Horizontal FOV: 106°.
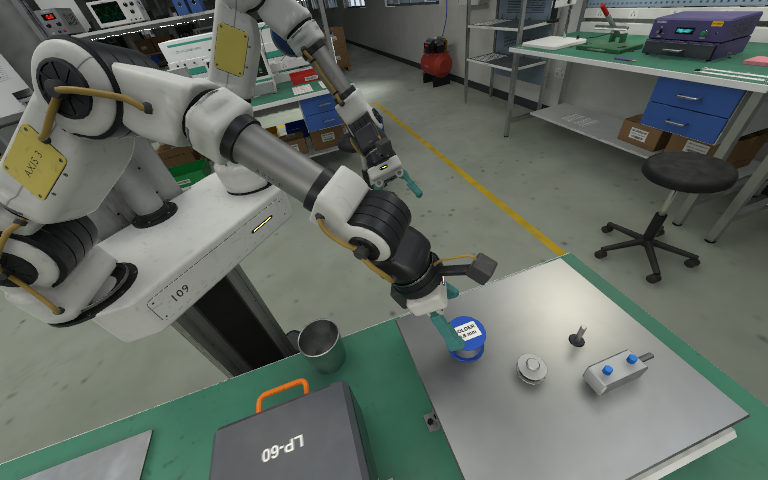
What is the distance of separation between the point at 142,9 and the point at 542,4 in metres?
3.583

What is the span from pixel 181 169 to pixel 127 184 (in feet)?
9.753

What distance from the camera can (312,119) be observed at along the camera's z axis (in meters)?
2.529

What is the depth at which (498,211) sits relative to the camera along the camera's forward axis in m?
2.186

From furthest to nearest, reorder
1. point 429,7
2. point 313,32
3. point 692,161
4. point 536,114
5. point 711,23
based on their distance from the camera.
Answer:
1. point 429,7
2. point 536,114
3. point 711,23
4. point 692,161
5. point 313,32

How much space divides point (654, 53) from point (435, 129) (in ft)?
6.703

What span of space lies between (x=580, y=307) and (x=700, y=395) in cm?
16.7

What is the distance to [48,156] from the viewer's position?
0.307 m

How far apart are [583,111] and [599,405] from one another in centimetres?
330.2

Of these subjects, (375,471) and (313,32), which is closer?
(375,471)

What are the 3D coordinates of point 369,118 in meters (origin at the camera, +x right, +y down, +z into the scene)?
(-0.031, -0.259, 0.624)

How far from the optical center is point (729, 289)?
1.459 m

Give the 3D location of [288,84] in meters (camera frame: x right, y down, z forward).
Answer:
(-0.906, -1.475, 2.772)

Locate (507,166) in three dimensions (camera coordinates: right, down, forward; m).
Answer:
(1.122, -0.668, 2.656)

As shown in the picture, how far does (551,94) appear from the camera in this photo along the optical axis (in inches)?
127.97

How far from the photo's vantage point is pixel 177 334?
1744 mm

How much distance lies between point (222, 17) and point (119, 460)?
78.8 centimetres

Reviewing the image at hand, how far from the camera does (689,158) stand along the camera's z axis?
1.389 metres

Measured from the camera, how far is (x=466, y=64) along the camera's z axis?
3787mm

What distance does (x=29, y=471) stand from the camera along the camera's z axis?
0.518 m

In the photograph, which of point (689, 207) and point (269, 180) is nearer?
point (269, 180)

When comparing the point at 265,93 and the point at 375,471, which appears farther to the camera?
the point at 265,93

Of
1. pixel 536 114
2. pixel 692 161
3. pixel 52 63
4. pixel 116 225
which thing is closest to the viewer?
pixel 52 63
